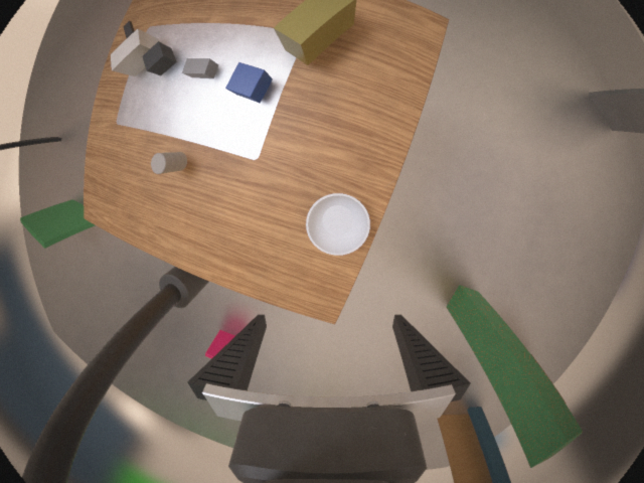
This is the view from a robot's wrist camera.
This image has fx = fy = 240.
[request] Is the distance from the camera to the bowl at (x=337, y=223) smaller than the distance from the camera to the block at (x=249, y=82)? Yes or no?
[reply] no
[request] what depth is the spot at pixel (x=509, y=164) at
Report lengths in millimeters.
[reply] 1122
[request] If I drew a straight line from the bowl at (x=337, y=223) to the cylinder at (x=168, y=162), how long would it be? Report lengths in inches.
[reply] 12.2
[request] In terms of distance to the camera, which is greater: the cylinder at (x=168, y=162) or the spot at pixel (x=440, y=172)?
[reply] spot at pixel (x=440, y=172)
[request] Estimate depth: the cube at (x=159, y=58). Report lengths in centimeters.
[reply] 26.9
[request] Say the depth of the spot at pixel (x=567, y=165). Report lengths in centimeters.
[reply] 104.5
